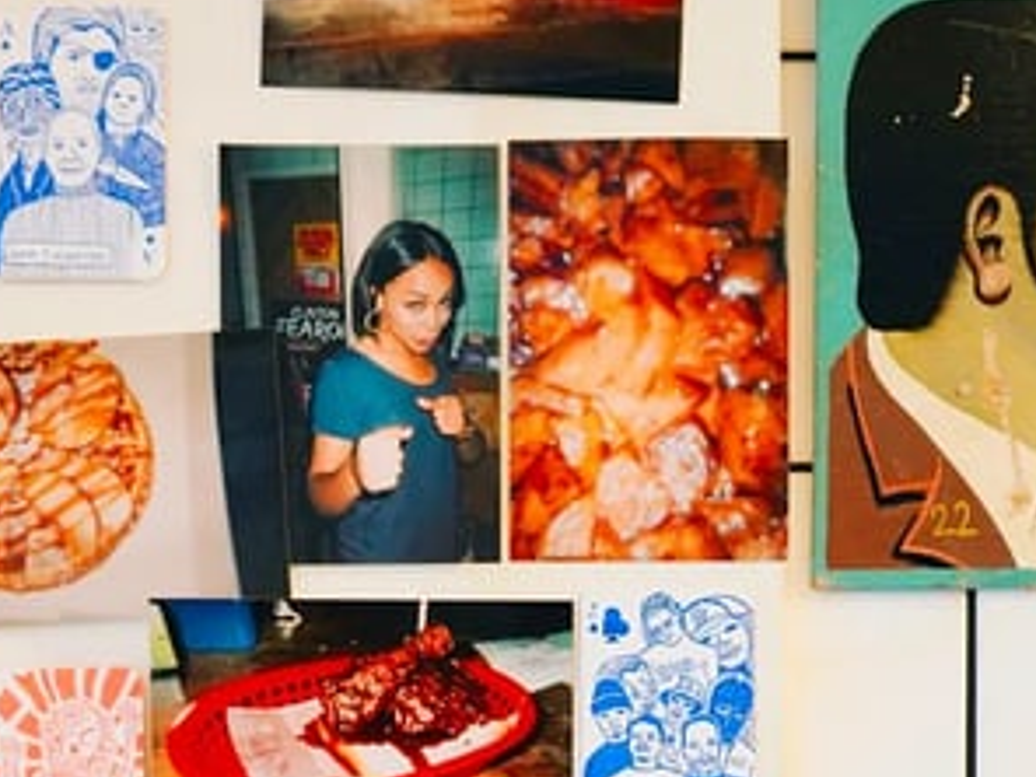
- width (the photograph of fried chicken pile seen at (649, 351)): 10 centimeters
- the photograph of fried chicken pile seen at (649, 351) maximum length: 15 centimeters
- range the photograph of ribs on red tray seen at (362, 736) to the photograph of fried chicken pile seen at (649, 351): 17 centimeters
